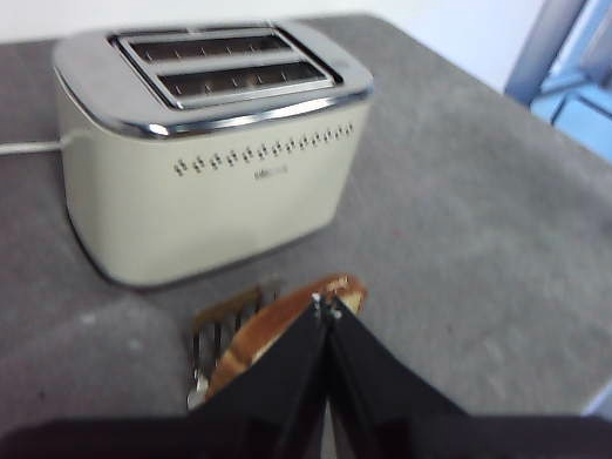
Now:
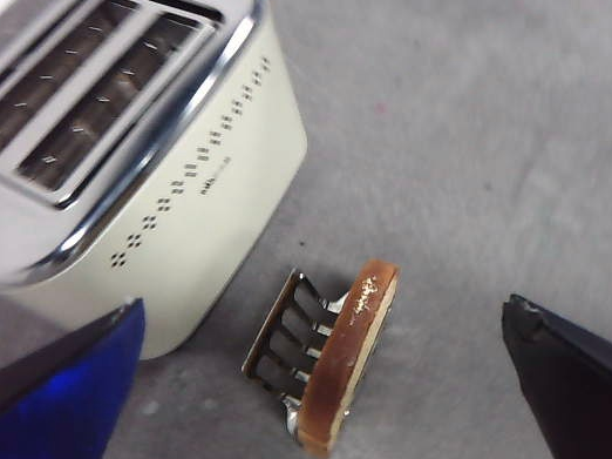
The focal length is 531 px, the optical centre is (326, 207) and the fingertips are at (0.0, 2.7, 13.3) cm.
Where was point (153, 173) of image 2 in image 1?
[242, 131]
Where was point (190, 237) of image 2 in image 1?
[225, 202]
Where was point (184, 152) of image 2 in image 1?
[268, 135]
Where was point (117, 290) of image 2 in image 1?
[161, 191]
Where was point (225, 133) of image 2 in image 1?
[297, 149]
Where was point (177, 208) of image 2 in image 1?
[236, 170]
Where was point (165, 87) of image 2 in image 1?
[281, 93]
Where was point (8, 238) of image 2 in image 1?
[128, 101]
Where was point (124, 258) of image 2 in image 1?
[184, 172]
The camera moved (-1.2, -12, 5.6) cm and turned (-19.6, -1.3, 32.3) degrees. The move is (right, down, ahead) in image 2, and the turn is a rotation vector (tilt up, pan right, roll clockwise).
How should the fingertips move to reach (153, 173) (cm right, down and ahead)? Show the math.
Match in image 1: (242, 131)
Lens distortion: small
Corrected for the turn = (242, 131) rotated by (19.6, 1.3, -32.3) degrees = (163, 1)
Parallax in y = 1 - 173 = -172 px
Pixels from centre = 1 - 207 = -206 px
Depth = (focal length * move down - pixels from centre * move ahead) / parallax = (531 * (-12) - (-206) * 5.6) / (-172) = (-6372 - (-1153.6)) / (-172) = -5218.4 / (-172) = 30.3 cm
Right of the camera = (x - centre x) * depth / focal length = (153 - 326) * 30.3 / 531 = -9.9 cm
Down from the camera = (y - centre y) * depth / focal length = (173 - 207) * 30.3 / 531 = -1.9 cm
From the fingertips = (right, down, depth) - fingertips = (-9.9, -1.9, 30.3) - (0.0, 2.7, 13.3) = (-9.9, -4.6, 17.0) cm
Would the fingertips close on that exact spot? no
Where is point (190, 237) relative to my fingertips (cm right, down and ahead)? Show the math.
Match in image 1: (225, 202)
Lens distortion: small
Corrected for the turn = (225, 202) rotated by (19.6, 1.3, -32.3) degrees = (195, 79)
Parallax in y = 79 - 237 = -158 px
Pixels from centre = 79 - 207 = -128 px
Depth = (focal length * move down - pixels from centre * move ahead) / parallax = (531 * (-12) - (-128) * 5.6) / (-158) = (-6372 - (-716.8)) / (-158) = -5655.2 / (-158) = 35.8 cm
Right of the camera = (x - centre x) * depth / focal length = (190 - 326) * 35.8 / 531 = -9.2 cm
Down from the camera = (y - centre y) * depth / focal length = (237 - 207) * 35.8 / 531 = 2.0 cm
From the fingertips = (right, down, depth) - fingertips = (-9.2, 2.0, 35.8) - (0.0, 2.7, 13.3) = (-9.2, -0.7, 22.5) cm
Would the fingertips close on that exact spot? no
